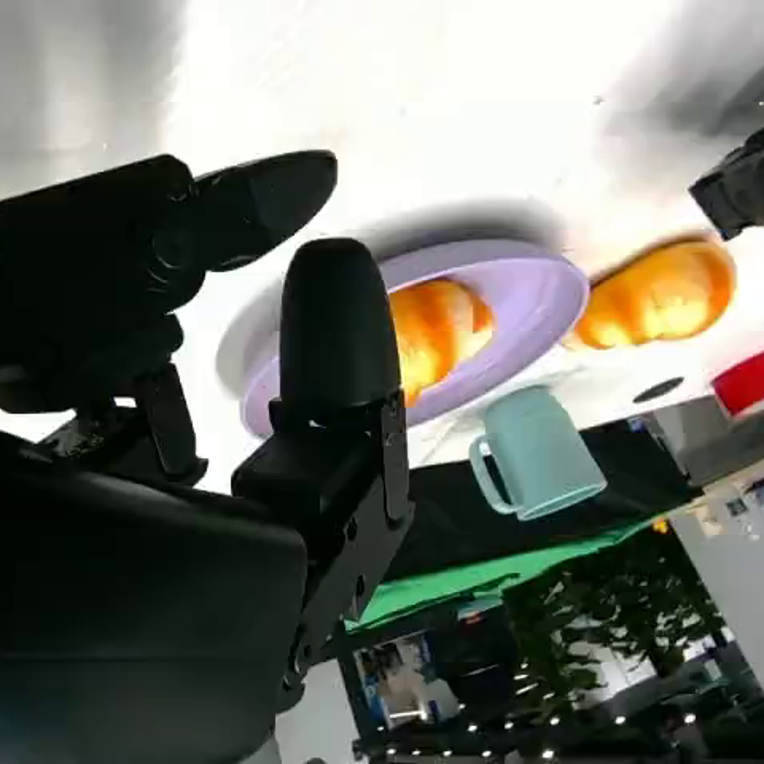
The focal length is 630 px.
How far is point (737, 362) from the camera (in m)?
0.697
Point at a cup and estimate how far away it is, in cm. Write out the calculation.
Position in the image: (548, 468)
Endpoints: (477, 482), (577, 432)
Size in pixels = √((577 − 477)² + (482 − 432)²) = 112 px
Actual size ≈ 9.3 cm
Distance from the camera = focal length × actual size / size in pixels = 630 × 9.3 / 112 = 52.3 cm
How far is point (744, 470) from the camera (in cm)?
192.1
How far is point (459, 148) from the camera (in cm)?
23.4
